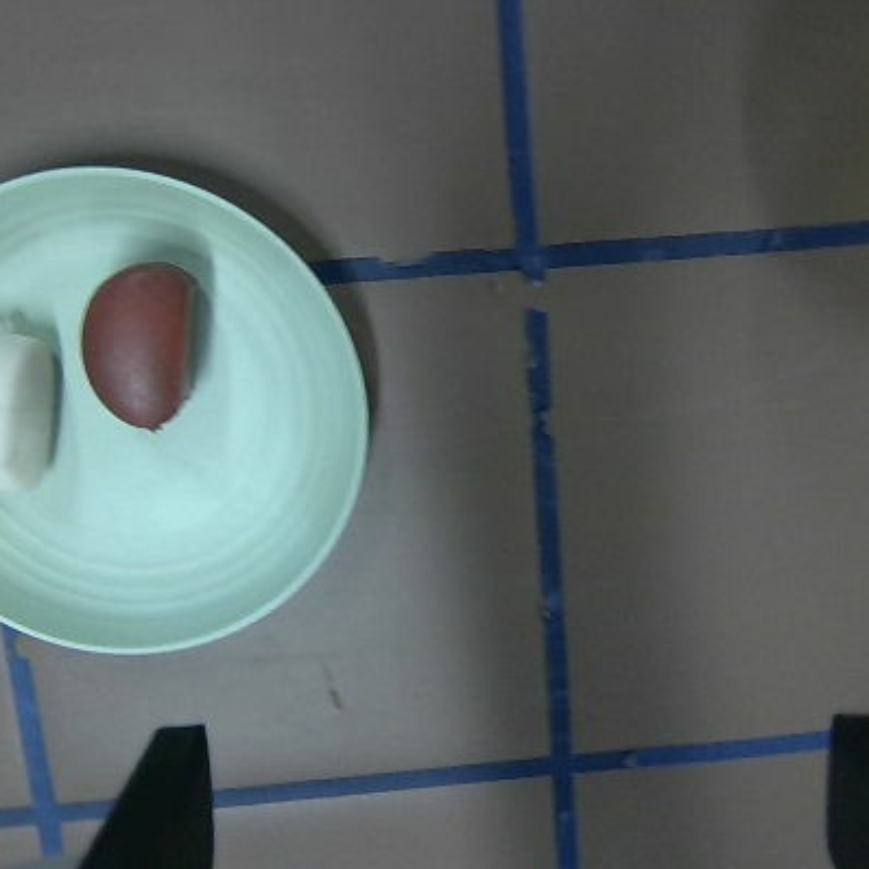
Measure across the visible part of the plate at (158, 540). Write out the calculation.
Real size: about 20.2 cm
Edges: (113, 169), (113, 651)
Apparent size = 651 - 169 = 482 px
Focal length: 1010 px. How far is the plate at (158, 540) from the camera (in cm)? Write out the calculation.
Depth = focal length * real size / apparent size = 1010 * 20.2 / 482 = 42.3 cm
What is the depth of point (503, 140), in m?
0.42
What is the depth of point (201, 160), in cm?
41.5
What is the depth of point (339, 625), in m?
0.46
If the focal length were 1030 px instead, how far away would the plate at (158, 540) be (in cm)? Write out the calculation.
Depth = focal length * real size / apparent size = 1030 * 20.2 / 482 = 43.2 cm
